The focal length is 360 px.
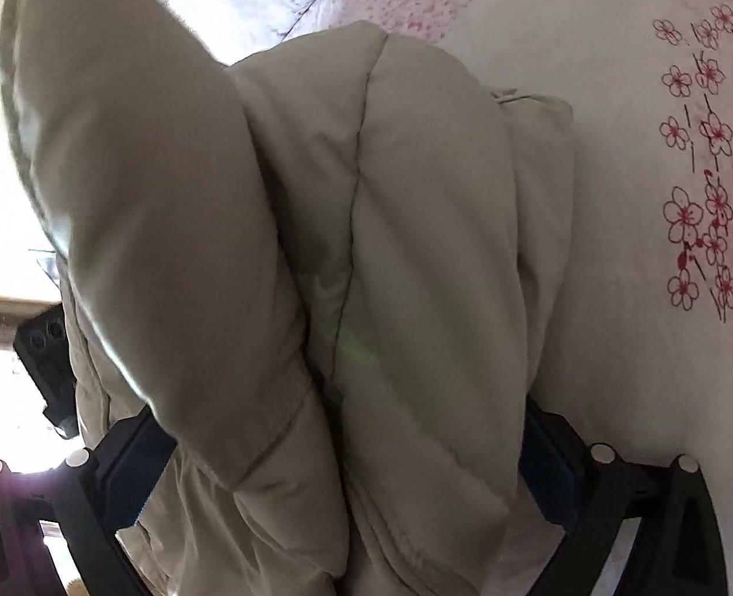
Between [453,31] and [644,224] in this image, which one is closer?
[644,224]

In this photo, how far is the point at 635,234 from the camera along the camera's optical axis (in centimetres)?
8.2

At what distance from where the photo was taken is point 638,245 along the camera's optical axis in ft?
0.265

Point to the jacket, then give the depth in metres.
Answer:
(399, 225), 0.074 metres

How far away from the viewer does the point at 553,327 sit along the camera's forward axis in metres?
0.104

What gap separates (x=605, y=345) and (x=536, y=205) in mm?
47

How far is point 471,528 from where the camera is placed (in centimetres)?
7.4

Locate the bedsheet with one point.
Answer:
(661, 248)

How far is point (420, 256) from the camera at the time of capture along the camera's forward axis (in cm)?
7.3

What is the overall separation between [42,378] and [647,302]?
0.367 meters

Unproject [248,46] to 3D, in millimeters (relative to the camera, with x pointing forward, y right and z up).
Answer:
(295, -122, 266)

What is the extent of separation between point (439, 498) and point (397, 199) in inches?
2.76

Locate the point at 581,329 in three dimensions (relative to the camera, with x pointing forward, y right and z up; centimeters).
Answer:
(9.5, 6.6, -1.0)

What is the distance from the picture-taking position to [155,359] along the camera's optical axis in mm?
63

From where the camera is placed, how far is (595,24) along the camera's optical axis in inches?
3.08

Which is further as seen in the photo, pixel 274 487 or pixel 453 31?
pixel 453 31

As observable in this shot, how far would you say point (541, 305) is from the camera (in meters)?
0.086

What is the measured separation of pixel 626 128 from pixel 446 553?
0.438 feet

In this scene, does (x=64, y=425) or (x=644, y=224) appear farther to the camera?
(x=64, y=425)
